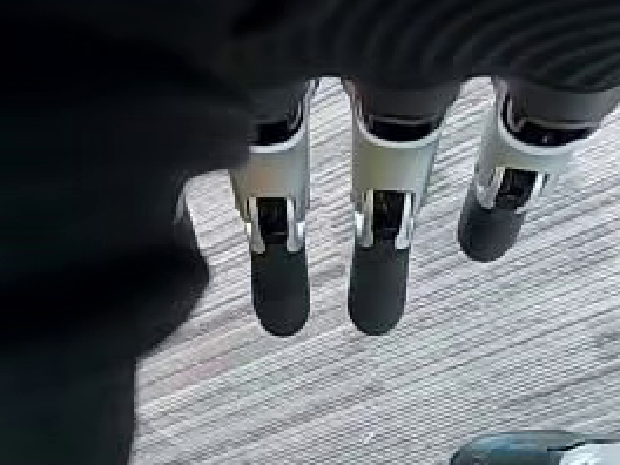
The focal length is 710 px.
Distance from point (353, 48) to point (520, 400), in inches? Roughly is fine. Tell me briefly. Taking depth into account, point (520, 400) and point (353, 48) are 18 inches apart.
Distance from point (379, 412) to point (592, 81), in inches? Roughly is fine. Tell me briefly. Taking depth into account, point (592, 81) and point (379, 412) are 18 inches apart.
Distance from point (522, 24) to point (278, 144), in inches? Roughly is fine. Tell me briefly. Taking depth into account, point (278, 144) and point (522, 24) are 2 inches apart.
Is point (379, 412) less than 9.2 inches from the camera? no
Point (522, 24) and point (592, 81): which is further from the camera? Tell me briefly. Of point (522, 24) and point (592, 81), the one farther from the camera is point (592, 81).
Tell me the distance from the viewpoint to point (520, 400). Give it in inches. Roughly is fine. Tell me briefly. Point (520, 400) is at a depth of 20 inches.
